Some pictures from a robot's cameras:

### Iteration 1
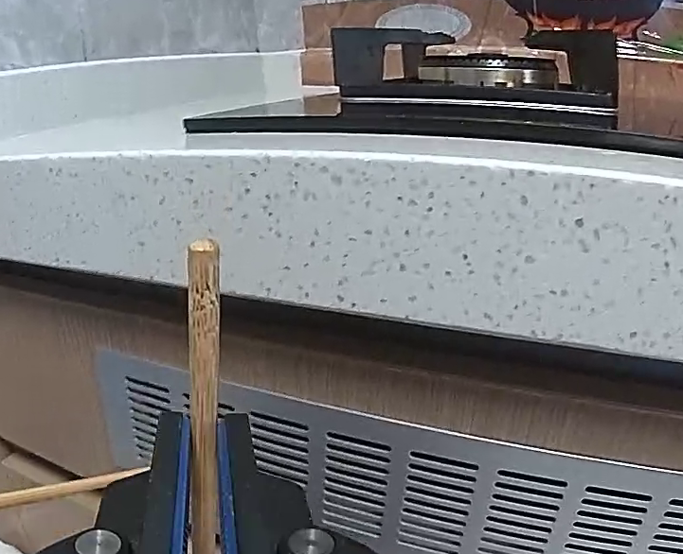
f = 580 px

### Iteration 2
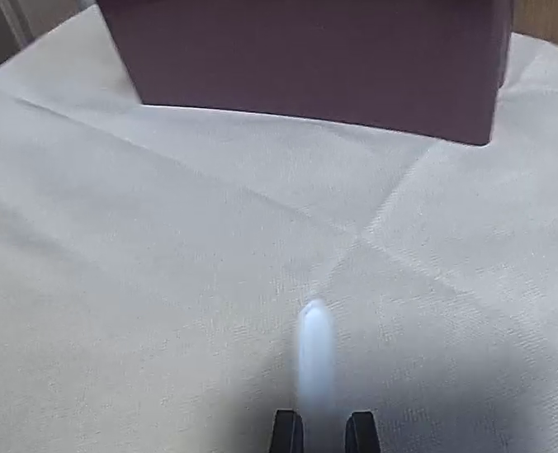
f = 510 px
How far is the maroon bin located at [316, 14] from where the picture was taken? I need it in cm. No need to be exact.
18
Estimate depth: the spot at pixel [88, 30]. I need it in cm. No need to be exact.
35
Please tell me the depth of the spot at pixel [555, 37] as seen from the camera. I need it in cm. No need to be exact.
24
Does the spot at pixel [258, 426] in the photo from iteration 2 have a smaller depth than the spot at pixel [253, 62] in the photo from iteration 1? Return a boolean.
true
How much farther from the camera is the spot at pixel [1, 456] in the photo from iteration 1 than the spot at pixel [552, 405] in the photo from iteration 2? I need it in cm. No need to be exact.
26
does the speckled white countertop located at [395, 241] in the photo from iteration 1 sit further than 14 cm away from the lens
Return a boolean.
true
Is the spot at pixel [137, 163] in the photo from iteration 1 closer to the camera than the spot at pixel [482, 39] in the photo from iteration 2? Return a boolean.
false
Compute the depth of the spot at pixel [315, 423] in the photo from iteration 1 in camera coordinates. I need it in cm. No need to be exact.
24
